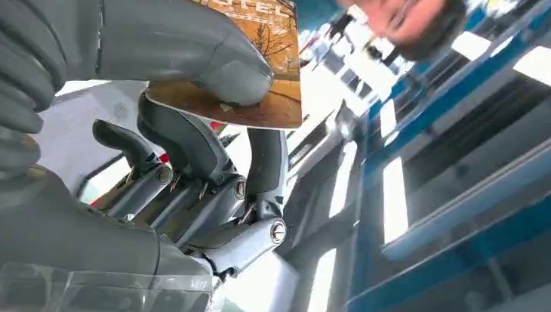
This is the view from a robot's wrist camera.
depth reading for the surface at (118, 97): 1.57 meters.
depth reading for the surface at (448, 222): 2.42 meters.
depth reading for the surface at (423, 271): 2.29 meters.
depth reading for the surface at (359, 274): 2.80 meters.
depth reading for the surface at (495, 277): 2.03 meters.
